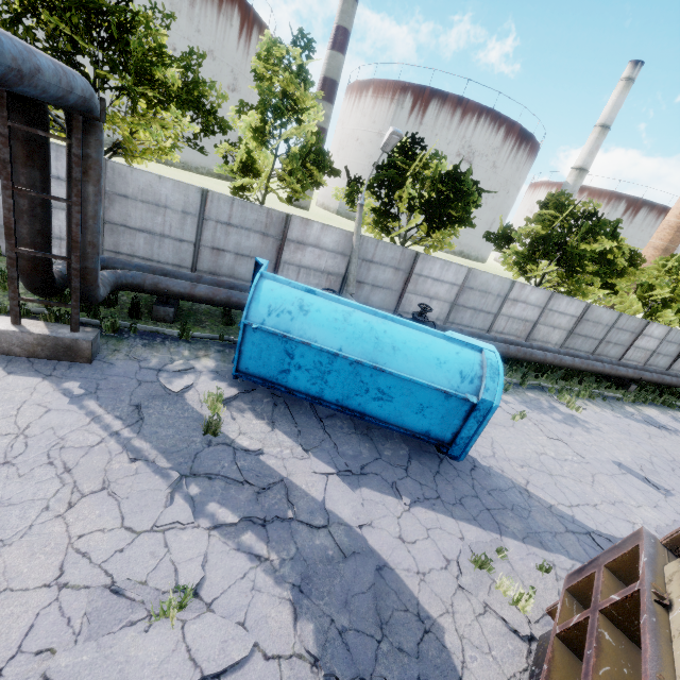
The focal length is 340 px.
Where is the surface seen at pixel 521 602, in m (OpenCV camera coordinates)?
(2.84, 4.13, 5.34)

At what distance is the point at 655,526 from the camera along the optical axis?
8438 millimetres

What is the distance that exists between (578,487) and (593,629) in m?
6.45

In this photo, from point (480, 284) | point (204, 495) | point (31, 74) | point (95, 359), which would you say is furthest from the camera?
point (480, 284)

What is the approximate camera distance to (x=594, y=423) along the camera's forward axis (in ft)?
43.8

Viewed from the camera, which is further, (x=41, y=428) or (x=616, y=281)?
(x=616, y=281)

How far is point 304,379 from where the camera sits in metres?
7.54

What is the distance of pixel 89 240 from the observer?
7074mm

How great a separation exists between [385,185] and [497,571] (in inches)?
652

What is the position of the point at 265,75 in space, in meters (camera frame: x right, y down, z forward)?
(-3.54, -12.49, 16.08)

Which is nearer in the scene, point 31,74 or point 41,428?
point 31,74

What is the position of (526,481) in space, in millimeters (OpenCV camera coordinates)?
(4649, 3536, 8477)

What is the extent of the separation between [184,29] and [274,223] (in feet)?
226

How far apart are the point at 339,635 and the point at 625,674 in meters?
3.00

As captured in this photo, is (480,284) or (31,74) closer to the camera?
(31,74)

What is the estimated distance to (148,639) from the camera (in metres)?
3.71

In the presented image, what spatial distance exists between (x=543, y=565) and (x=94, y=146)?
11.2 metres

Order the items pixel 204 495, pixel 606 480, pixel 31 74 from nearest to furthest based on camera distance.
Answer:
pixel 31 74 → pixel 204 495 → pixel 606 480

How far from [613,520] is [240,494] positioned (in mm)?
8770

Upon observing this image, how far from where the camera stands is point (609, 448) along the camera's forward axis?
1166 centimetres

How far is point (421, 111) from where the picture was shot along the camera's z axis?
73.9 meters

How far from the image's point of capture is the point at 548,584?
5.86 metres

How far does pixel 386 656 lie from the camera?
4246mm
